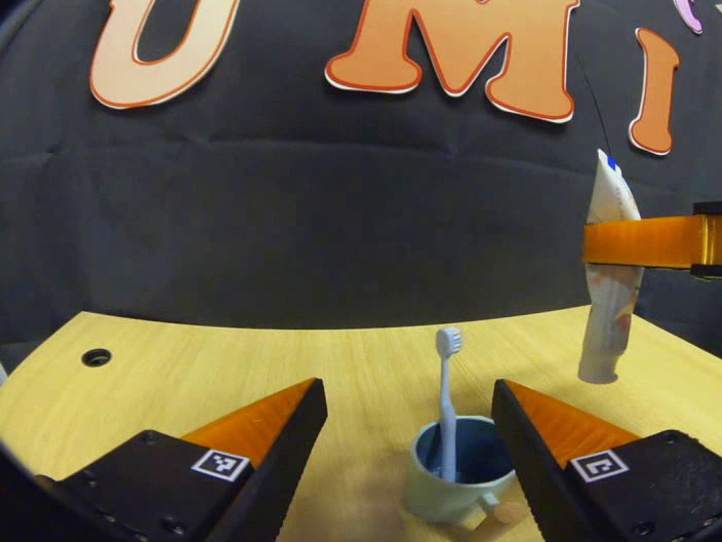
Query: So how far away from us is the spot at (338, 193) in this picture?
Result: around 17.0 inches
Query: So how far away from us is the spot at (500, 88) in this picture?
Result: around 14.6 inches
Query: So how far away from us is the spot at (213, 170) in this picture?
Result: around 15.5 inches
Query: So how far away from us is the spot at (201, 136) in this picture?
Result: around 14.6 inches
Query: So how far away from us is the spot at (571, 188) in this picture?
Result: around 18.0 inches
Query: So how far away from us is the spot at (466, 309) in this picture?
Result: around 21.4 inches
